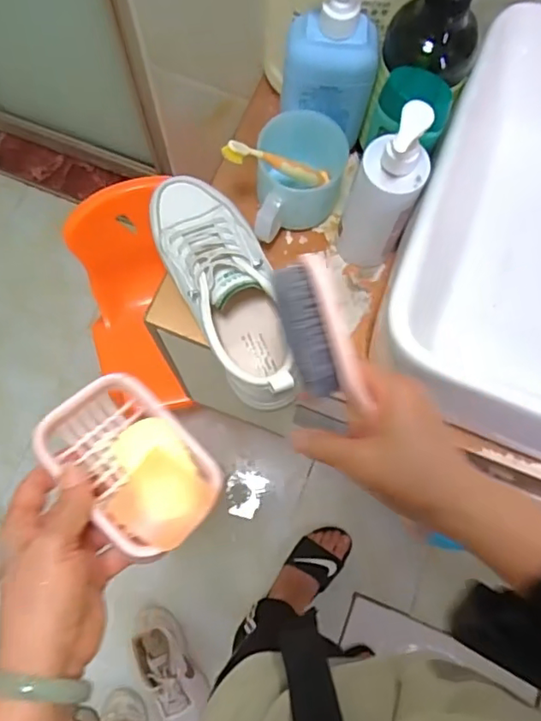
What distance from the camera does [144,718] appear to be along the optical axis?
107.8cm

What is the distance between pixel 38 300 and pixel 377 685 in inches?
46.42

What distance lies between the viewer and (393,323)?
16.57 inches

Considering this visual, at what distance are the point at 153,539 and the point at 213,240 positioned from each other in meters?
0.27

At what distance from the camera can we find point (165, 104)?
87.5cm

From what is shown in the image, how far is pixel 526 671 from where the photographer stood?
315mm

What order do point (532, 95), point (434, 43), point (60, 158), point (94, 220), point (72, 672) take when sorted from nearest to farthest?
point (72, 672), point (434, 43), point (532, 95), point (94, 220), point (60, 158)

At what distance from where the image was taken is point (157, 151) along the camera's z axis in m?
1.17

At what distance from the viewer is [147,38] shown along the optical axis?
0.77 metres

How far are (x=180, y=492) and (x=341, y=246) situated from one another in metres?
0.31

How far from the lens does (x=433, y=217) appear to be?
44.2 cm

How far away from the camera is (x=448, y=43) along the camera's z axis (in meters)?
0.46

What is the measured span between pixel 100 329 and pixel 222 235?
59.3 cm

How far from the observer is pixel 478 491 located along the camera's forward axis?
320 millimetres

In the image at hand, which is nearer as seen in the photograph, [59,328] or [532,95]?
[532,95]

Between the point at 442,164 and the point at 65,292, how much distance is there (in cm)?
104.7

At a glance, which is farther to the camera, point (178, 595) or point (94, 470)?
point (178, 595)

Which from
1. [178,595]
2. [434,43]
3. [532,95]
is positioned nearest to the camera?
[434,43]

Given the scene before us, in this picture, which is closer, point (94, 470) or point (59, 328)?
point (94, 470)

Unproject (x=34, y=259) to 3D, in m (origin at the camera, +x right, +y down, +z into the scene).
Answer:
(-0.543, -0.231, 1.288)

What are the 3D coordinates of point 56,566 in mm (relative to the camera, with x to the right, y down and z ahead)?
(-122, 117, 318)

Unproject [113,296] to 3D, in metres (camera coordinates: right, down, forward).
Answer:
(-0.282, -0.114, 1.004)
